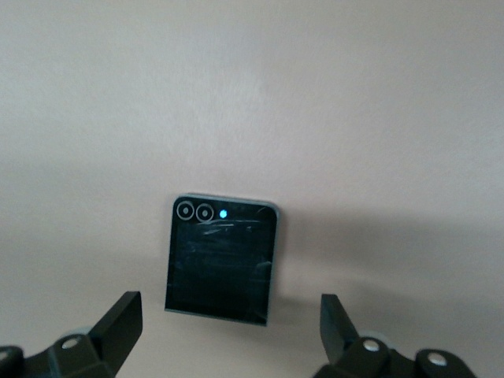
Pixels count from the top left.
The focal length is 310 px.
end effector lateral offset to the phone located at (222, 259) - left 0.4in
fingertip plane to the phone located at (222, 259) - 1.9in
